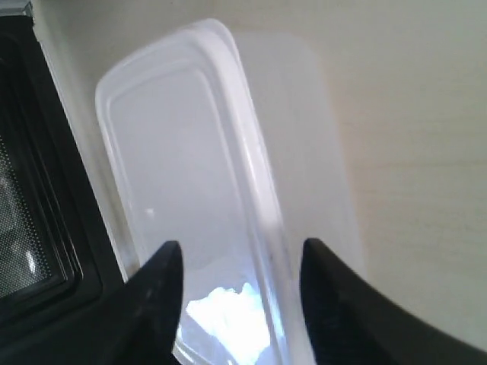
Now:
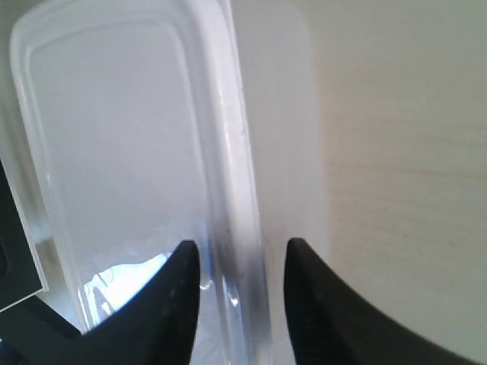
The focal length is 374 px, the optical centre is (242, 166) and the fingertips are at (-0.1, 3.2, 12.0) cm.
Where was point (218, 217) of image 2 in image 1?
[252, 227]
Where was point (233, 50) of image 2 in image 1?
[243, 81]
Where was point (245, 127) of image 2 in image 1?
[260, 138]
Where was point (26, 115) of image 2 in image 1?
[111, 156]
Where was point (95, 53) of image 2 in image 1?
[152, 98]
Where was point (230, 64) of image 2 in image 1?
[242, 91]
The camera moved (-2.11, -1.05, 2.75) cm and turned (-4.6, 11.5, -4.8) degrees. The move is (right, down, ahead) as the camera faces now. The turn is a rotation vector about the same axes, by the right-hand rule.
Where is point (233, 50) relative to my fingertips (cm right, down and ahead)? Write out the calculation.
Match in image 1: (243, 81)
Lens distortion: small
Corrected for the turn = (243, 81) rotated by (4.6, -11.5, 4.8) degrees = (175, 44)
Shift in x = 175 - 233 = -58 px
Pixels from centre = 175 - 242 = -67 px
Depth = (focal length * move right - pixels from centre * move ahead) / shift = (374 * (-2.11) - (-67) * 2.75) / (-58) = (-789.14 - (-184.25)) / (-58) = -604.89 / (-58) = 10.4 cm
Right of the camera = (x - centre x) * depth / focal length = (233 - 242) * 10.4 / 374 = -0.3 cm
Down from the camera = (y - centre y) * depth / focal length = (50 - 166) * 10.4 / 374 = -3.2 cm
Offset = (right, down, depth) - fingertips = (-0.3, -3.2, 10.4) - (-0.1, 3.2, 12.0) = (-0.2, -6.4, -1.6) cm
Between the fingers? no
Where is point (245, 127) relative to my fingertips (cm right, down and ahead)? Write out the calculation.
Match in image 1: (260, 138)
Lens distortion: small
Corrected for the turn = (260, 138) rotated by (4.6, -11.5, 4.8) degrees = (188, 106)
Shift in x = 188 - 245 = -57 px
Pixels from centre = 188 - 242 = -54 px
Depth = (focal length * move right - pixels from centre * move ahead) / shift = (374 * (-2.11) - (-54) * 2.75) / (-57) = (-789.14 - (-148.5)) / (-57) = -640.64 / (-57) = 11.2 cm
Right of the camera = (x - centre x) * depth / focal length = (245 - 242) * 11.2 / 374 = 0.1 cm
Down from the camera = (y - centre y) * depth / focal length = (127 - 166) * 11.2 / 374 = -1.2 cm
Offset = (right, down, depth) - fingertips = (0.1, -1.2, 11.2) - (-0.1, 3.2, 12.0) = (0.2, -4.4, -0.8) cm
Between the fingers? no
